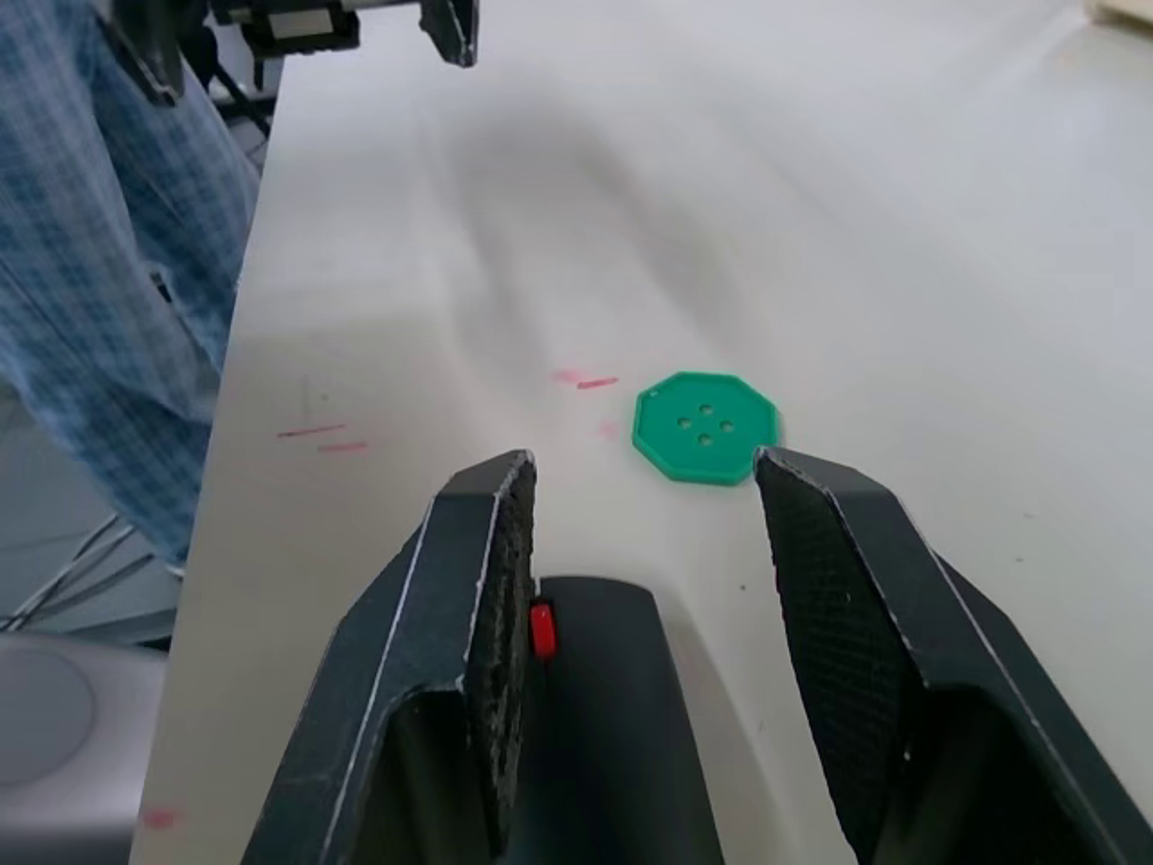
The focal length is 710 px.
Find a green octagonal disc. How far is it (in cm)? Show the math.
Position in the image: (703, 422)
Edge pixels: (635, 422), (777, 434)
Size in pixels = sqrt((777 - 635)**2 + (434 - 422)**2) = 143 px
True size ~ 4.5 cm
Distance from the camera = focal length * true size / size in pixels = 710 * 4.5 / 143 = 22.3 cm
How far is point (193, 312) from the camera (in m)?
0.891
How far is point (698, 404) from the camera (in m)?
0.235
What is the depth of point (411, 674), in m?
0.059
